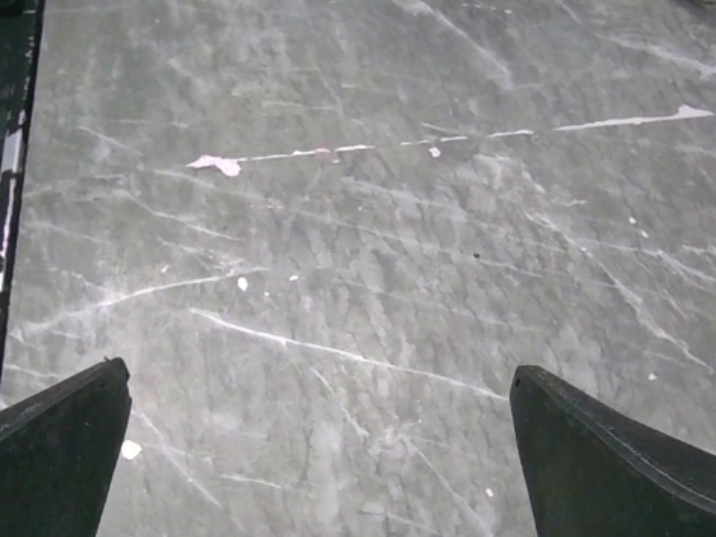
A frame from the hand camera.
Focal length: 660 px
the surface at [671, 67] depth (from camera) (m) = 0.437
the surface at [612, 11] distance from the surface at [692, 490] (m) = 0.451
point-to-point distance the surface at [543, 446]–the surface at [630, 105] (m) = 0.356
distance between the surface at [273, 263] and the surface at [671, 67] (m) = 0.288
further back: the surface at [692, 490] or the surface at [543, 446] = surface at [543, 446]
